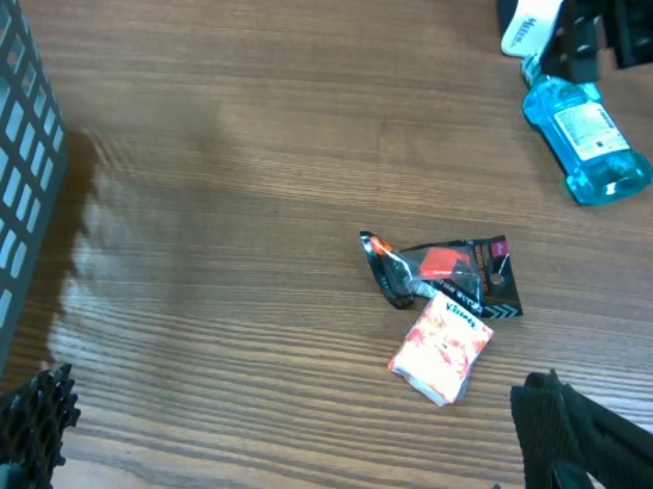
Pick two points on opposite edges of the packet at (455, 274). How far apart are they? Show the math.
Actual size ~ 12.6 cm
Endpoints: (373, 272), (513, 277)
Size in the image = sqrt((513 - 373)**2 + (277 - 272)**2) = 140 px
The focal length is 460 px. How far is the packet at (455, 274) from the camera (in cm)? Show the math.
Distance from the camera = focal length * actual size / size in the image = 460 * 12.6 / 140 = 41.4 cm
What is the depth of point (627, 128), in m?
0.490
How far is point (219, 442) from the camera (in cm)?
34.0
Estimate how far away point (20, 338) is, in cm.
35.8
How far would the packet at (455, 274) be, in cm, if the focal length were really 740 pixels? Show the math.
Distance from the camera = focal length * actual size / size in the image = 740 * 12.6 / 140 = 66.6 cm
